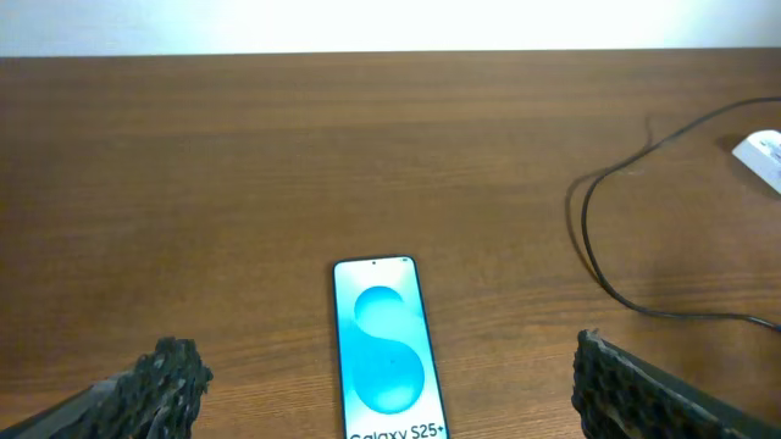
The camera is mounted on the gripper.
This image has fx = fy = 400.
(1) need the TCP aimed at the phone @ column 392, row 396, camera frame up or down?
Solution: down
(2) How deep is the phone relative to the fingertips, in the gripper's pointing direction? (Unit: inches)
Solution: 5.4
